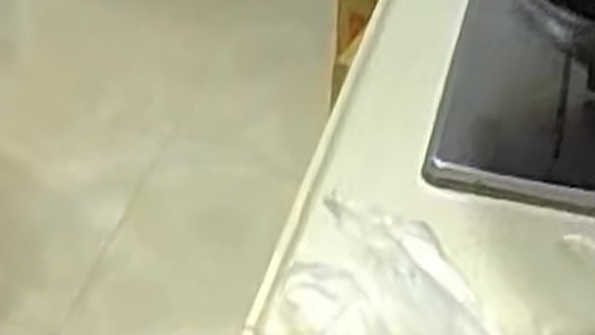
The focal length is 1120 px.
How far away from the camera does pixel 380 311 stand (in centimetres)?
76.8

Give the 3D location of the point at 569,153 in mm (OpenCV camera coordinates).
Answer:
(239, -12, 1004)

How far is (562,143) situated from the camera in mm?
1002

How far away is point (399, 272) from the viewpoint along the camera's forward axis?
0.77 m

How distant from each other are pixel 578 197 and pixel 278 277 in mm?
278

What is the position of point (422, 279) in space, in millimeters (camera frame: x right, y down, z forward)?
(83, 74, 758)

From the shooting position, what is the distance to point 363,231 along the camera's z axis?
2.584 ft

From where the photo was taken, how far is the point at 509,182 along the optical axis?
3.072ft

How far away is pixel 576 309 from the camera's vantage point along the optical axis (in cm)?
73.5

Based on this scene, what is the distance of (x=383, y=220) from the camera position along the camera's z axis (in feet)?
2.54

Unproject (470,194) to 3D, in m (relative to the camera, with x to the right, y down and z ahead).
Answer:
(0.143, 0.022, 0.944)

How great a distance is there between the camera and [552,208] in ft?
3.08

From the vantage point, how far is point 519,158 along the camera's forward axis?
102.9 centimetres
